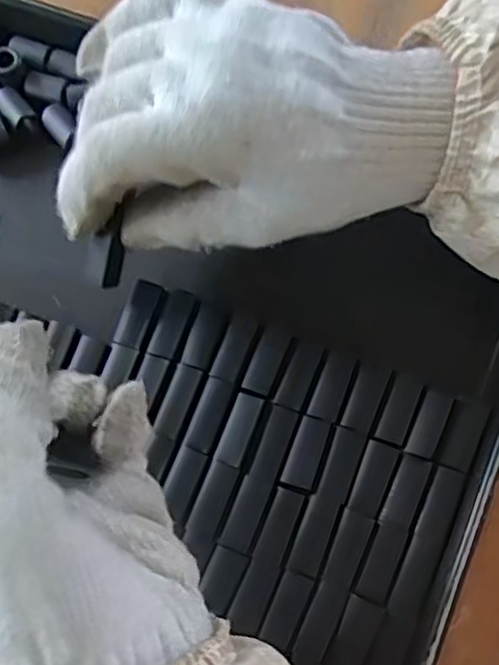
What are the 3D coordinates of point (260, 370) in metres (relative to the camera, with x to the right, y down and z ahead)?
(0.005, 0.018, 0.296)

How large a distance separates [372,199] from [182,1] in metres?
0.10

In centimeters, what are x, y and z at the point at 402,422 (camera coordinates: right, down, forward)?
(6.6, 3.9, 28.5)

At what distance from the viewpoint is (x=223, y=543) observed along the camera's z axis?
27.3cm

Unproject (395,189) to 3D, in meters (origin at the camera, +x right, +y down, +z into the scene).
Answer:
(0.056, -0.052, 0.268)

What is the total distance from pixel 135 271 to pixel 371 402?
0.12m

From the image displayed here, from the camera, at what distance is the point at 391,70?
0.865 ft

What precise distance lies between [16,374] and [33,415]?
0.01 m

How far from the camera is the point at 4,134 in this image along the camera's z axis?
35.3cm

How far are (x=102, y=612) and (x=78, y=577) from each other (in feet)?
0.04

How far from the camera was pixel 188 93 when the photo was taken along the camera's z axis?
9.73 inches

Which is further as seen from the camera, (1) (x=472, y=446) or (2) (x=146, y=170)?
(1) (x=472, y=446)

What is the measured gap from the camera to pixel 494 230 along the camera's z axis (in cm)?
26.2

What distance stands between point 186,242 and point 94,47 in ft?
0.29

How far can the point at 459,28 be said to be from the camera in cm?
25.6

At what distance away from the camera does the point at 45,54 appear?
0.36m

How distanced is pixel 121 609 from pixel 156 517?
0.06 metres

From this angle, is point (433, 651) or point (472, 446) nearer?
point (433, 651)

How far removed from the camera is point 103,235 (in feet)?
0.97

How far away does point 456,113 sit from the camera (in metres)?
0.25
